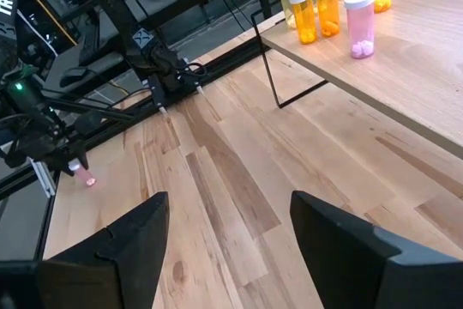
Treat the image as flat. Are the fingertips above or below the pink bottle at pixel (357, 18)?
In the image, the fingertips are below the pink bottle at pixel (357, 18).
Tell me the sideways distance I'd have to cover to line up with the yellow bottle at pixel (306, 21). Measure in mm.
From here, 110 millimetres right.
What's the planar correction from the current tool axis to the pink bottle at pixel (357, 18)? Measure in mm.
The gripper should go 135 millimetres right and 85 millimetres up.
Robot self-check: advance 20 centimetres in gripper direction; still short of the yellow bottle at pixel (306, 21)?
Yes
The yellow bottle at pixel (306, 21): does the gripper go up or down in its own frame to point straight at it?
It's up in the gripper's frame.
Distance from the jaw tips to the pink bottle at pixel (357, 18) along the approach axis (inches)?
8.0 inches forward.
